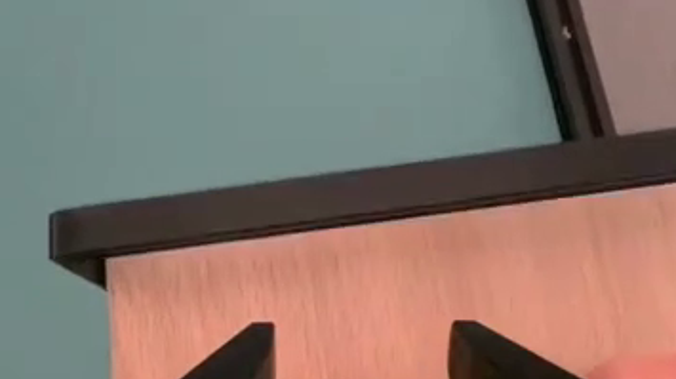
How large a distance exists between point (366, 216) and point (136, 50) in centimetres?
25.9

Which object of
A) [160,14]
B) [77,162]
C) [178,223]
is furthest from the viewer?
[160,14]

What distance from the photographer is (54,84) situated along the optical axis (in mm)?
344

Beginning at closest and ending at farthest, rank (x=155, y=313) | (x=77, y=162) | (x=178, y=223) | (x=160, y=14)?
1. (x=178, y=223)
2. (x=155, y=313)
3. (x=77, y=162)
4. (x=160, y=14)

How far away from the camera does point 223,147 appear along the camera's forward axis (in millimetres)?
335

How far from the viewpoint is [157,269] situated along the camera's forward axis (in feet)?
0.533

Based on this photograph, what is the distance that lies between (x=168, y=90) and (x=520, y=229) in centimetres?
23.7

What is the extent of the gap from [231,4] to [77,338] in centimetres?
20.6

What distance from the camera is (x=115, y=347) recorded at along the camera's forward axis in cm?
15.6

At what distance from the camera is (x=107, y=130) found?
33.6cm

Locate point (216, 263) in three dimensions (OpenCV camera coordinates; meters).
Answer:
(-0.033, 0.020, 0.164)

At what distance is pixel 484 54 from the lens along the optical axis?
14.13 inches

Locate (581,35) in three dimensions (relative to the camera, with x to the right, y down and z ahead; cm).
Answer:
(13.1, -8.2, 34.6)

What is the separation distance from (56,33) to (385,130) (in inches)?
7.82

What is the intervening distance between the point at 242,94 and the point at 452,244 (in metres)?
0.208

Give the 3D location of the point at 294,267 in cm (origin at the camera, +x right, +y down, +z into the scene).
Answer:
(-1.2, 2.1, 16.4)

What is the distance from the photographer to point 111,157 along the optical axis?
0.331 metres

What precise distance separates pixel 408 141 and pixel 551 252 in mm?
179

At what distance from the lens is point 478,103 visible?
349 mm

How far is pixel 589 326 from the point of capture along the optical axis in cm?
16.1

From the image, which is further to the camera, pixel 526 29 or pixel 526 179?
pixel 526 29

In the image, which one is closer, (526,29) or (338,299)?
(338,299)
